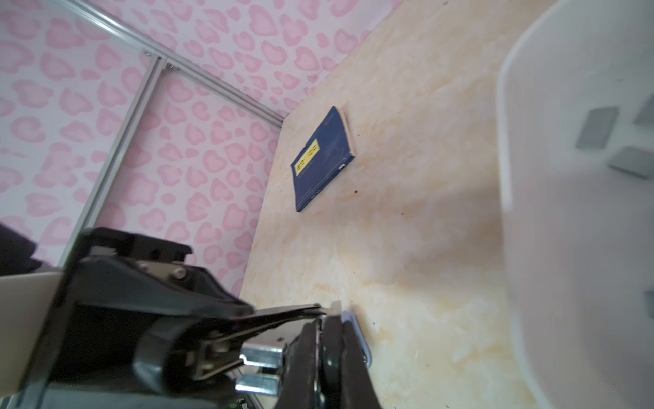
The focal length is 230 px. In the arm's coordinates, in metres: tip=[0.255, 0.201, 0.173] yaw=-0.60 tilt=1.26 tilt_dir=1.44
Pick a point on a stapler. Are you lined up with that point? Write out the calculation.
Stapler: at (263, 356)
Where the gripper would land, going straight down: (494, 343)
Error right in the picture: about -0.013 m
Error up in the picture: about -0.006 m
Picture right, in the arm's axes = (cos(yaw), sin(yaw)) = (cos(-0.60), sin(-0.60)) = (0.825, -0.565)
Picture up, in the arm's axes = (-sin(yaw), cos(yaw)) = (0.565, 0.825)
Move = error right * picture right + error up * picture up = -0.013 * (0.825, -0.565) + (-0.006) * (0.565, 0.825) = (-0.014, 0.002) m
Goal = tip + move = (0.255, 0.201) + (-0.014, 0.002) = (0.241, 0.203) m
Distance to move = sqrt((-0.014)^2 + 0.002^2) = 0.014 m
Lined up (within 0.02 m)? 0.014 < 0.02, so yes
